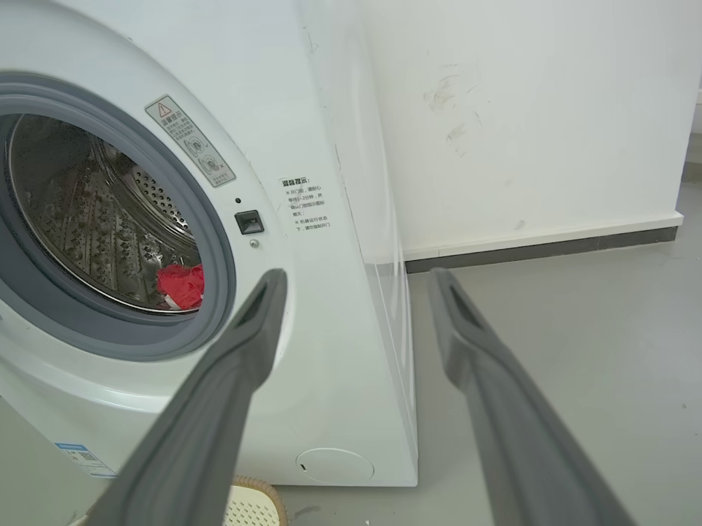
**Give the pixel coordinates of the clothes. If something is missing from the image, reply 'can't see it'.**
(x=183, y=287)

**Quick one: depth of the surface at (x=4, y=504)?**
About 0.699 m

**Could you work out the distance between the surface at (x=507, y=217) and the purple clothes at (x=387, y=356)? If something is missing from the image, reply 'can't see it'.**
can't see it

